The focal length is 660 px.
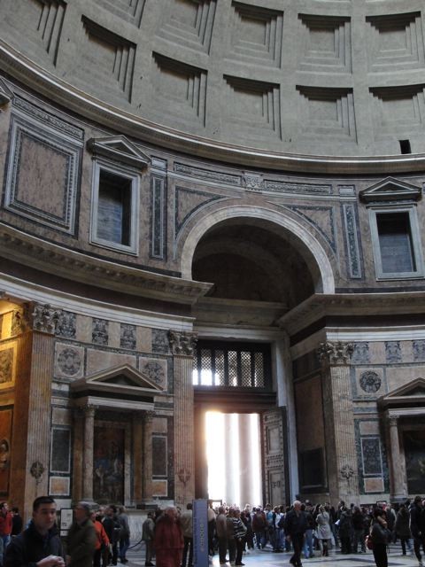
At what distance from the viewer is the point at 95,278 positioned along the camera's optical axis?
19.3 m

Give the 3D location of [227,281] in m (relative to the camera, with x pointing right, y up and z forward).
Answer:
(0.58, 0.09, 26.17)

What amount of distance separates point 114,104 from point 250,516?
534 inches

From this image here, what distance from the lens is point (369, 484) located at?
2105cm

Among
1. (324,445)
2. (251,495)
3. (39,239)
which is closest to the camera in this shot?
(39,239)

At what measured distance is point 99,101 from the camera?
2067 cm

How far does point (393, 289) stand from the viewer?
22906 millimetres

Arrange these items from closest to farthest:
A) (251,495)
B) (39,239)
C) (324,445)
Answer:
(39,239) < (324,445) < (251,495)

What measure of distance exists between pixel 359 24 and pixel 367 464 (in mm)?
16440

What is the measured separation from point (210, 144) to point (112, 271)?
6471 mm

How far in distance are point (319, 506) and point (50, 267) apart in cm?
986

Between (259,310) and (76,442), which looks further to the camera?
(259,310)

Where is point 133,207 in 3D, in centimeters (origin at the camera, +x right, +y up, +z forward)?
(-253, 242, 2119)

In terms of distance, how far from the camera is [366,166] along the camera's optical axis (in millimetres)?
24531

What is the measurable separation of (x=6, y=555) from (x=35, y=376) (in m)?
13.5

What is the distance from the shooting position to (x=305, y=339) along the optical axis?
2378 centimetres

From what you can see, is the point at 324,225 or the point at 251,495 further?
the point at 251,495

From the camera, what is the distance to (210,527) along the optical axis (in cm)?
1478

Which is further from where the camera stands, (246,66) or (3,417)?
(246,66)

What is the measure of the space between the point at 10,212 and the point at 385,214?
1365 cm

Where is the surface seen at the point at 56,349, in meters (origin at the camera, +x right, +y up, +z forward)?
(-4.25, -1.79, 18.03)

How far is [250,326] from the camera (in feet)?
81.0

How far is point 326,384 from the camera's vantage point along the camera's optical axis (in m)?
22.2
